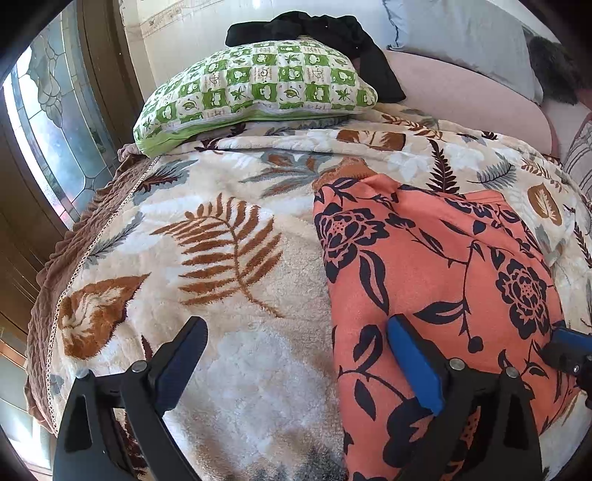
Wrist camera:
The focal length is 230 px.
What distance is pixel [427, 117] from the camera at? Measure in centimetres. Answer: 41.0 centimeters.
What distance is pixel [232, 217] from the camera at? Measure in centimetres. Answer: 24.4 centimeters.
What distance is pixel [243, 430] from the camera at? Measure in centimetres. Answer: 10.9 centimeters.
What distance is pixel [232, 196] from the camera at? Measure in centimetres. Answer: 26.3 centimeters.
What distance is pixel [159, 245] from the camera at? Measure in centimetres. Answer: 23.0 centimeters.
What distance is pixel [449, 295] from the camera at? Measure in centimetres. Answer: 10.7 centimeters.
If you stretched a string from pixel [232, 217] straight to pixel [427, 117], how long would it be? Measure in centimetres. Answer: 51.8 centimeters.
